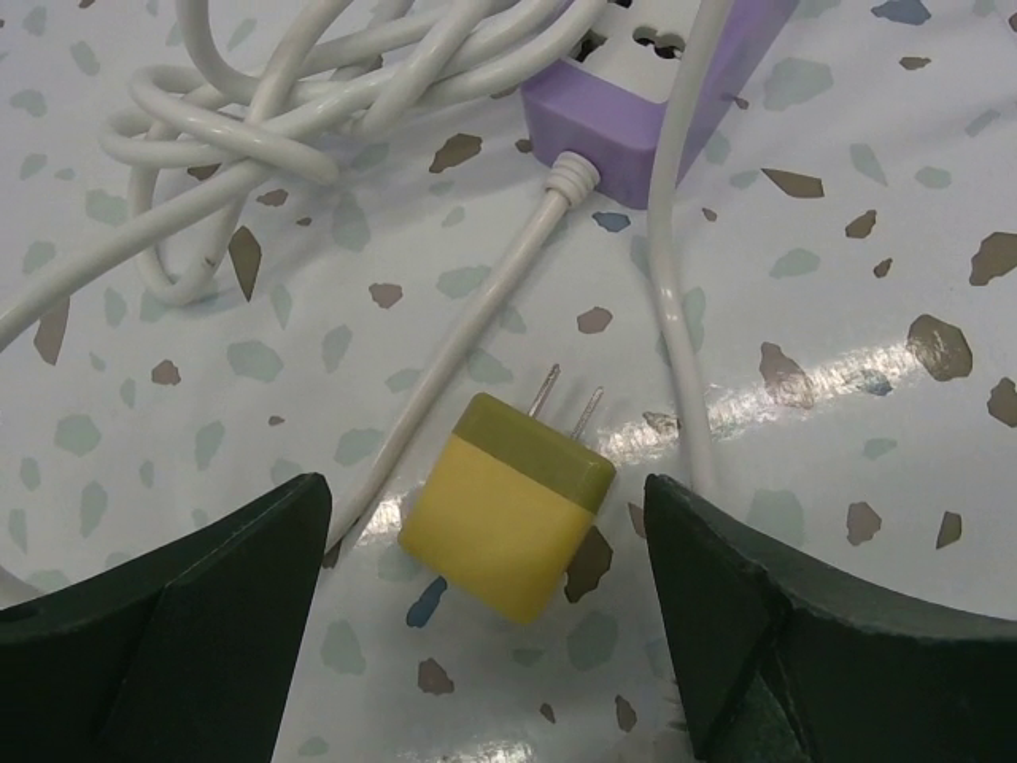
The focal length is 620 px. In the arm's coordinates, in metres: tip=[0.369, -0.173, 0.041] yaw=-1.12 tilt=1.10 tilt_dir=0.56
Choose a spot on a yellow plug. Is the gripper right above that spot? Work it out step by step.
Yellow plug: pixel (506, 506)
Where the gripper would land: (486, 489)
Error right in the image: about 0.005 m
Error up in the image: about -0.004 m
Image right, in the arm's axes = (cos(yaw), sin(yaw)) = (cos(-1.12), sin(-1.12)) = (0.436, -0.900)
Image up, in the arm's axes = (-sin(yaw), cos(yaw)) = (0.900, 0.436)
Move = error right * image right + error up * image up = 0.005 * (0.436, -0.900) + (-0.004) * (0.900, 0.436) = (-0.001, -0.006) m
Goal = tip + move = (0.369, -0.173) + (-0.001, -0.006) = (0.368, -0.179) m
Length of the move = sqrt((-0.001)^2 + (-0.006)^2) = 0.006 m
Lined up (within 0.02 m)? 0.006 < 0.02, so yes
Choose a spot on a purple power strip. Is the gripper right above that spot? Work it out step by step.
Purple power strip: pixel (612, 127)
Where the gripper would land: (486, 489)
Error right in the image: about 0.034 m
Error up in the image: about 0.093 m
Image right, in the arm's axes = (cos(yaw), sin(yaw)) = (cos(-1.12), sin(-1.12)) = (0.436, -0.900)
Image up, in the arm's axes = (-sin(yaw), cos(yaw)) = (0.900, 0.436)
Move = error right * image right + error up * image up = 0.034 * (0.436, -0.900) + 0.093 * (0.900, 0.436) = (0.099, 0.010) m
Goal = tip + move = (0.369, -0.173) + (0.099, 0.010) = (0.468, -0.163) m
Length of the move = sqrt(0.099^2 + 0.010^2) = 0.100 m
Lined up (within 0.02 m)? 0.100 >= 0.02, so no
